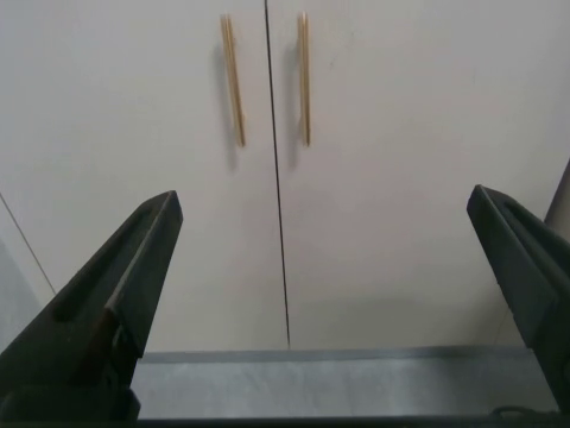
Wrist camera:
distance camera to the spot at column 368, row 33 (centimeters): 41
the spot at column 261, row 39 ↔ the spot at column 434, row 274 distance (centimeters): 43
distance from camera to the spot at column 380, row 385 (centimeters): 77
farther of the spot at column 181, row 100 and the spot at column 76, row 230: spot at column 76, row 230
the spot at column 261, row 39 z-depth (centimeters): 42
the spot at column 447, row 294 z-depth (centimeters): 63
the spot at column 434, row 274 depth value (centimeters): 61
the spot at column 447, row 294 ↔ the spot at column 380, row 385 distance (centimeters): 27
